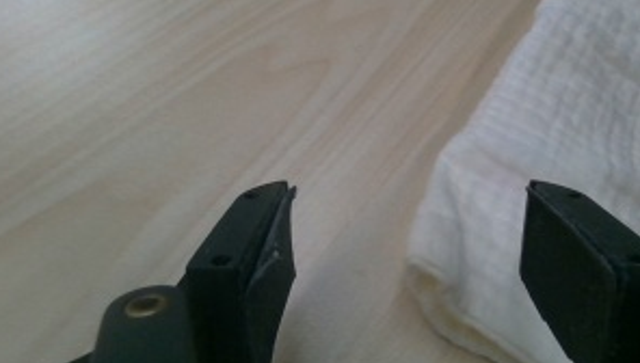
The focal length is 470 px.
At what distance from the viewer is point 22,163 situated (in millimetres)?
151

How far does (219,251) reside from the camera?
3.03 inches

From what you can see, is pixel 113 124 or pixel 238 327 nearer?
pixel 238 327

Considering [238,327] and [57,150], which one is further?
[57,150]

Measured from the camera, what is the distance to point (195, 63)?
0.176 meters

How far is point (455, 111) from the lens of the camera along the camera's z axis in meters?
0.172

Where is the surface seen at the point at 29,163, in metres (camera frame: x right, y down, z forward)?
(-0.088, -0.006, 0.151)

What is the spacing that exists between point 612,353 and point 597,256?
15 millimetres

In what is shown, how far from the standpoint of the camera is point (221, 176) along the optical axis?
5.99 inches

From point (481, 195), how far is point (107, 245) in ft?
0.357

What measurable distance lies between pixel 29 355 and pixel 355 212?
94 millimetres

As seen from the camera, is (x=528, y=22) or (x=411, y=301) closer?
(x=411, y=301)

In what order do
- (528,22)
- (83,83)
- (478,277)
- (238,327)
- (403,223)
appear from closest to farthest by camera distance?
(238,327), (478,277), (403,223), (83,83), (528,22)

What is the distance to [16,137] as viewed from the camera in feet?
0.510

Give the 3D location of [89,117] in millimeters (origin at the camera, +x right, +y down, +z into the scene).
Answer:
(-75, -21, 161)

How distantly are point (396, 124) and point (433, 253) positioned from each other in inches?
2.25

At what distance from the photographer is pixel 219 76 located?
0.173 meters

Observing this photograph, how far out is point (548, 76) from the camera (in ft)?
0.545

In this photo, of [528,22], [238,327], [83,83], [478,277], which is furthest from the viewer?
[528,22]

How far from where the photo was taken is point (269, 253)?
0.085 m

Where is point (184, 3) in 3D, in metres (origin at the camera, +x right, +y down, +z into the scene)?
(-0.053, -0.071, 0.192)

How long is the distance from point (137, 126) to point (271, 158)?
45mm

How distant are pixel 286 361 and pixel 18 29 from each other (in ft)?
0.501
